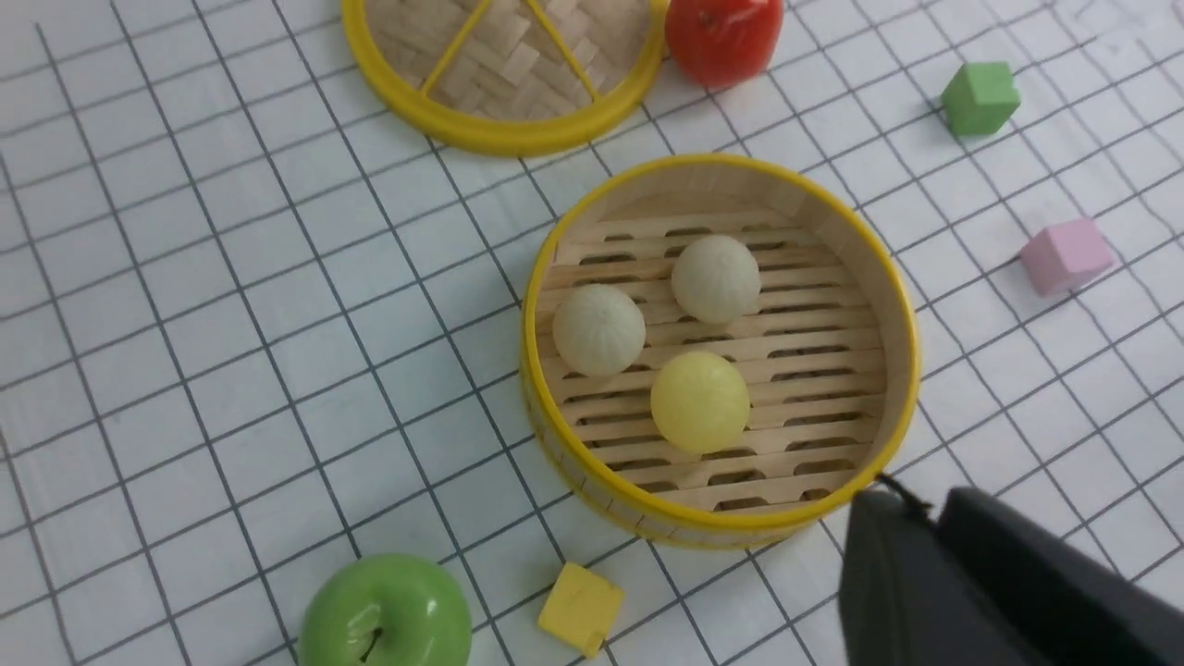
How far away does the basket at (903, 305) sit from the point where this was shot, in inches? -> 18.6 inches.
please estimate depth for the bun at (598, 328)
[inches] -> 17.6 inches.
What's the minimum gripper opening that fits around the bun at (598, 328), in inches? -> 2.0 inches.
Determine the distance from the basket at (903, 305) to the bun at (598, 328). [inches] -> 6.9 inches.
